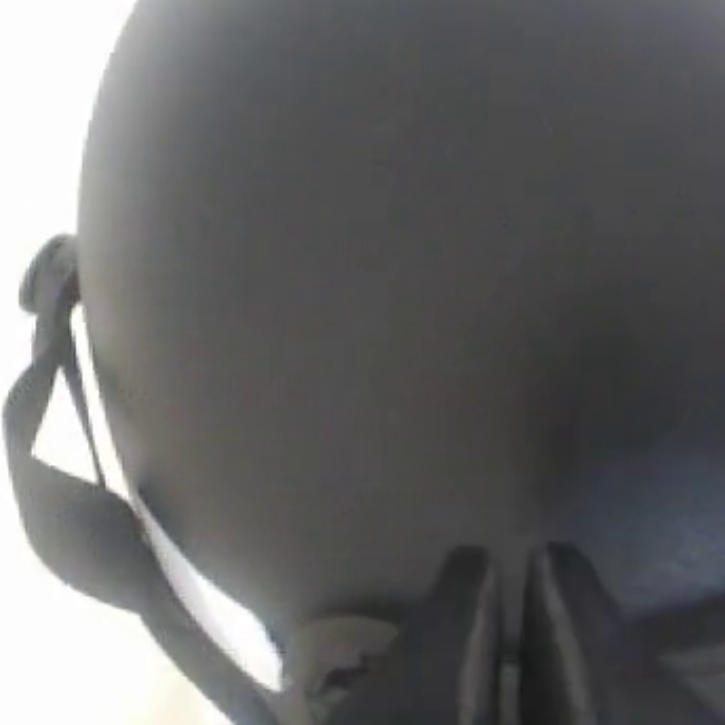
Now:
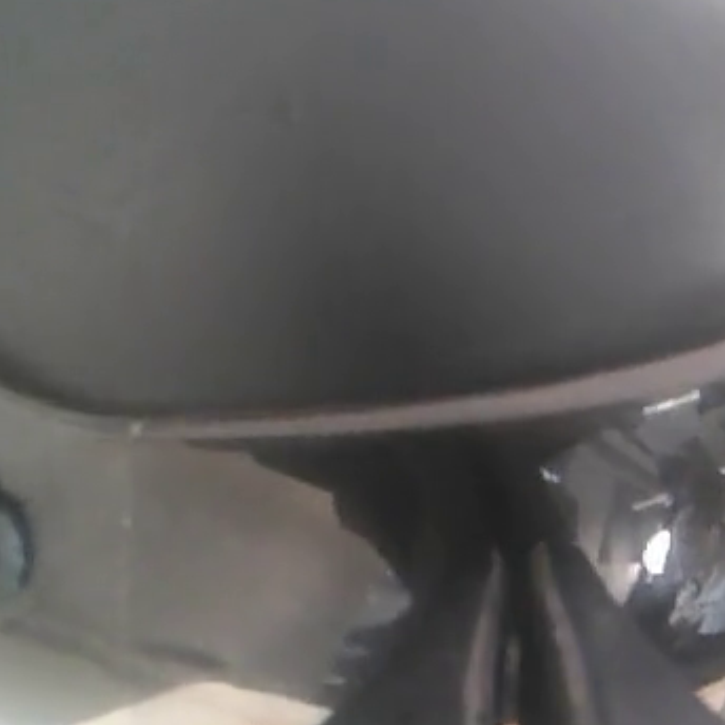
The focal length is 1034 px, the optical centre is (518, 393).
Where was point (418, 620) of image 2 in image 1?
on the gripper
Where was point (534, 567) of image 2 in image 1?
on the gripper
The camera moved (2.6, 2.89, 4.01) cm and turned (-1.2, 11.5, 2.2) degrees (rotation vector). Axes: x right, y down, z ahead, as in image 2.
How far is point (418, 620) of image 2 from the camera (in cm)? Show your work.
In image 1: it moves with the camera, so can't triangulate
Estimated depth ≈ 9.6 cm
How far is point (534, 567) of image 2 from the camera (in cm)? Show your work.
In image 1: it moves with the camera, so can't triangulate
Estimated depth ≈ 10.9 cm
